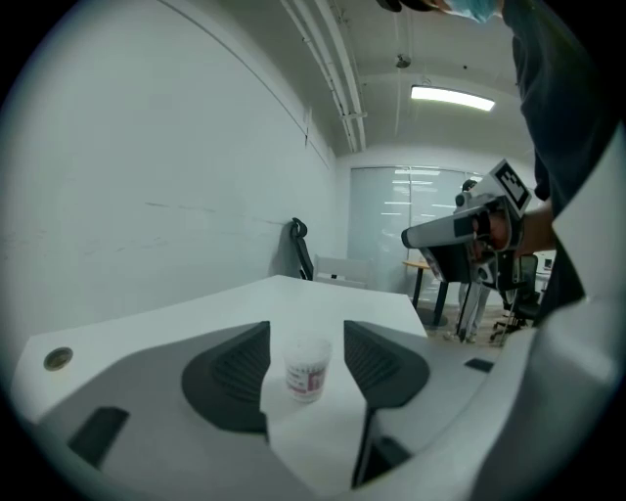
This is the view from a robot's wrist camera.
> Which of these is closer to the viewer: the cotton swab container @ 305,368 or the spot at 421,159? Reply in plain English.
Looks like the cotton swab container @ 305,368.
> Tell me how far into the scene the spot at 323,194 sits, measured from the camera. Round it. Reply in plain English.
About 2.1 metres.
> So how far away from us is the spot at 282,254 in this picture? Round it. Reply in plain English.
Around 1.2 metres.
> how far the cotton swab container @ 305,368 from the spot at 389,217
Round it. Reply in plain English.
I get 2.8 metres.
> From the spot at 416,146, how far is the spot at 301,306? Round it. Reply in plain English.
They're about 3.4 metres apart.
> I want to know how far the spot at 264,204 is from the spot at 421,159. Round it. Reply in plain English.
Around 3.0 metres, point to point.
> need distance the spot at 323,194 to the spot at 282,254
Round it. Reply in plain English.
About 1.3 metres, straight-line.
